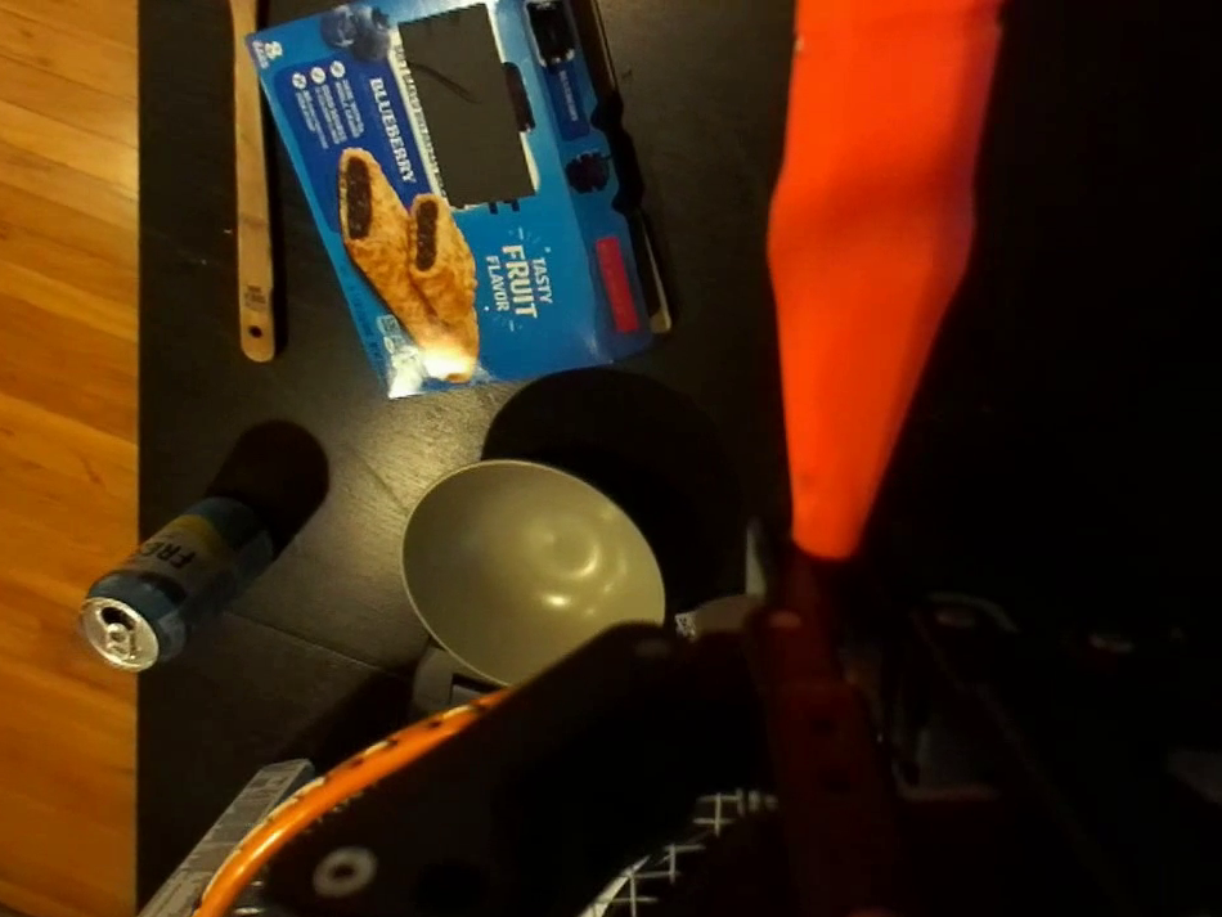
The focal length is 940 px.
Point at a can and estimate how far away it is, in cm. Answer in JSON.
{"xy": [187, 565], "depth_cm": 59.6}
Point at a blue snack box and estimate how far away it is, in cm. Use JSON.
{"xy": [465, 192], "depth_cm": 47.9}
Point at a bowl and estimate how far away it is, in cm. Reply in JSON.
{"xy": [529, 565], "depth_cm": 61.1}
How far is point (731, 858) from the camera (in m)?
0.088
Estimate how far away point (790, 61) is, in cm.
45.9
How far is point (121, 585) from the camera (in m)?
0.569
